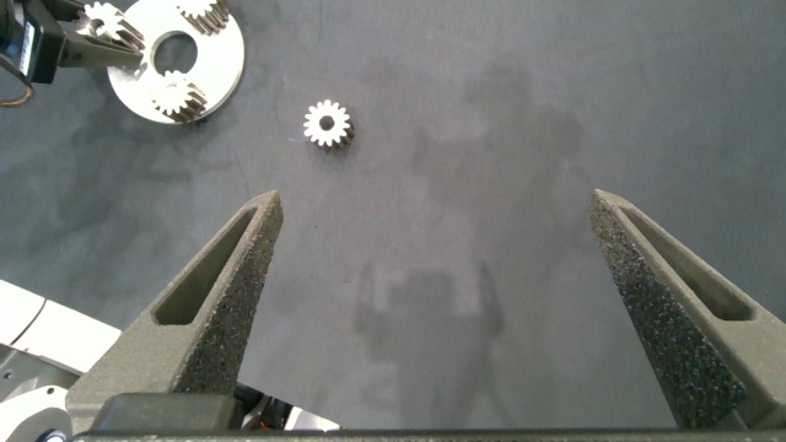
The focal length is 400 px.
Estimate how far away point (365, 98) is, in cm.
38.4
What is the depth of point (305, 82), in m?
0.389
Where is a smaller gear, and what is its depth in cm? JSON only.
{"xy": [178, 97], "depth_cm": 37.1}
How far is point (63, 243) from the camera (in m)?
0.388
